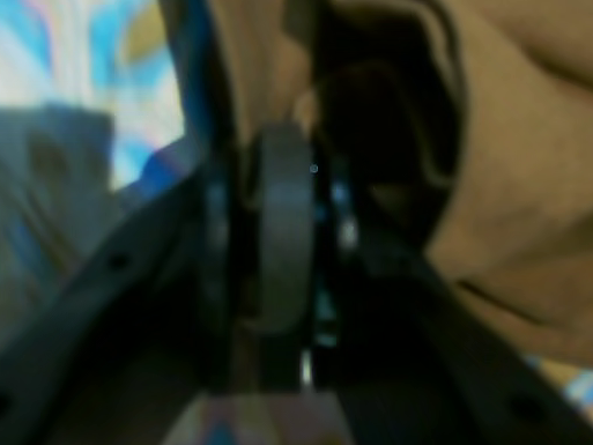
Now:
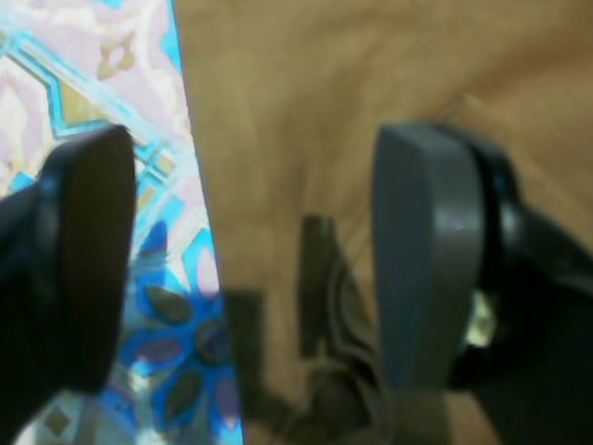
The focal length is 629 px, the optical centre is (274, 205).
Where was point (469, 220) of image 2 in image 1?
moved
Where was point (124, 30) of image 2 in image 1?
out of view
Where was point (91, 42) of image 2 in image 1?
out of view
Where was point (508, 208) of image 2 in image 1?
on the gripper
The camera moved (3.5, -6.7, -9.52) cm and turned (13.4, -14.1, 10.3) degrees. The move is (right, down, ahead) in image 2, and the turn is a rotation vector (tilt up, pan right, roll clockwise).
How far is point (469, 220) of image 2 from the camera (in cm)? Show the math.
In image 1: it moved, so can't triangulate
Depth by eye ~ 8.1 cm
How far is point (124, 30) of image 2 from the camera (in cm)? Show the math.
In image 1: out of view, so can't triangulate
Depth by eye ~ 22.5 cm
